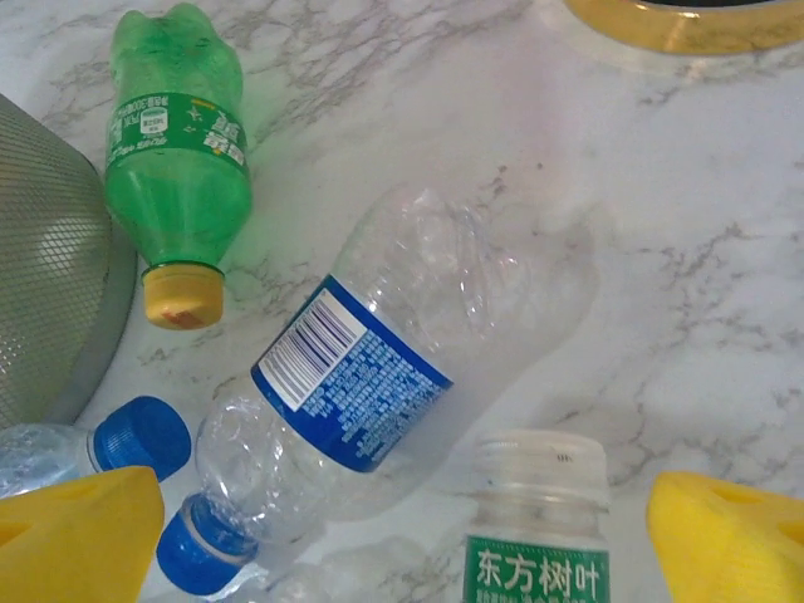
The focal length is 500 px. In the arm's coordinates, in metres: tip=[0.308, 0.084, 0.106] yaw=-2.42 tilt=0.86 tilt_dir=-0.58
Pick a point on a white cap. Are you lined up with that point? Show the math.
White cap: pixel (540, 464)
Spot straight below the gripper: (482, 502)
Offset right in the image ≈ 0.024 m
Offset up in the image ≈ 0.009 m
Image right, in the arm's axes = (cos(yaw), sin(yaw)) = (cos(-2.42), sin(-2.42)) = (-0.751, -0.661)
Image up, in the arm's axes = (-sin(yaw), cos(yaw)) = (0.661, -0.751)
Move = offset right × image right + offset up × image up = 0.024 × (-0.751, -0.661) + 0.009 × (0.661, -0.751) = (-0.012, -0.023) m
Target = tip + move = (0.308, 0.084) + (-0.012, -0.023) = (0.296, 0.061) m
Length of the move = √((-0.012)² + (-0.023)²) = 0.026 m
Lined up (within 0.02 m)? 0.026 ≥ 0.02, so no
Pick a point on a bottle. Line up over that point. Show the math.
Bottle: pixel (177, 170)
Spot straight below the gripper: (482, 502)
Offset right in the image ≈ -0.107 m
Offset up in the image ≈ 0.124 m
Image right, in the arm's axes = (cos(yaw), sin(yaw)) = (cos(-2.42), sin(-2.42)) = (-0.751, -0.661)
Image up, in the arm's axes = (-sin(yaw), cos(yaw)) = (0.661, -0.751)
Move = offset right × image right + offset up × image up = -0.107 × (-0.751, -0.661) + 0.124 × (0.661, -0.751) = (0.162, -0.022) m
Target = tip + move = (0.308, 0.084) + (0.162, -0.022) = (0.470, 0.062) m
Length of the move = √(0.162² + (-0.022)²) = 0.163 m
Lined up before moving (within 0.02 m)? 0.163 ≥ 0.02, so no
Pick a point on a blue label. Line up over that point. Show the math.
Blue label: pixel (349, 386)
Spot straight below the gripper: (482, 502)
Offset right in the image ≈ -0.029 m
Offset up in the image ≈ 0.031 m
Image right, in the arm's axes = (cos(yaw), sin(yaw)) = (cos(-2.42), sin(-2.42)) = (-0.751, -0.661)
Image up, in the arm's axes = (-sin(yaw), cos(yaw)) = (0.661, -0.751)
Move = offset right × image right + offset up × image up = -0.029 × (-0.751, -0.661) + 0.031 × (0.661, -0.751) = (0.042, -0.004) m
Target = tip + move = (0.308, 0.084) + (0.042, -0.004) = (0.350, 0.080) m
Length of the move = √(0.042² + (-0.004)²) = 0.042 m
Lined up before moving (within 0.02 m)? 0.042 ≥ 0.02, so no
